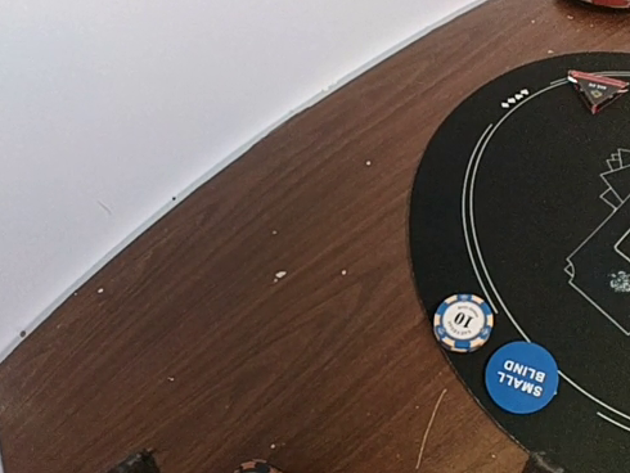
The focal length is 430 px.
- width (the blue poker chip near (463, 320)): 4.0 centimeters
- camera-to-blue poker chip near (463, 320) distance: 27.9 centimeters
